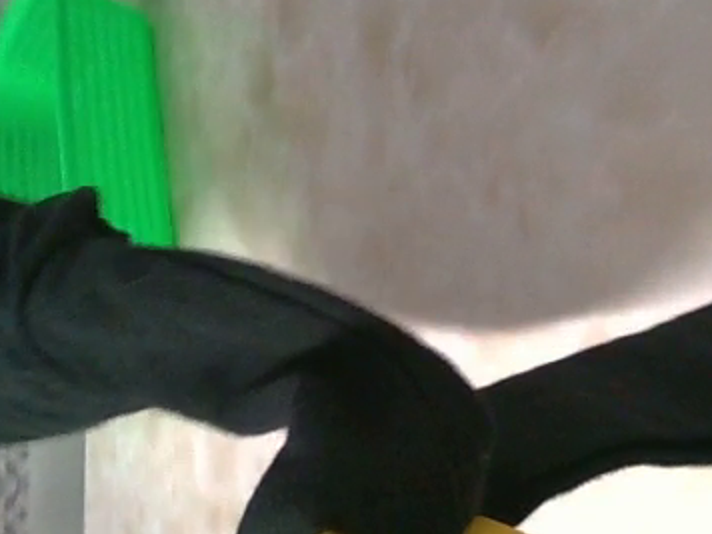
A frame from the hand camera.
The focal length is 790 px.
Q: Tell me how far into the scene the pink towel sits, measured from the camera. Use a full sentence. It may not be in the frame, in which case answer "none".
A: none
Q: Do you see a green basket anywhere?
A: Yes.
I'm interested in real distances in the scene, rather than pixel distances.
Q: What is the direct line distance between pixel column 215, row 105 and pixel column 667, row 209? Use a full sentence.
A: A straight line from pixel column 215, row 105 to pixel column 667, row 209 would be 41.1 centimetres long.
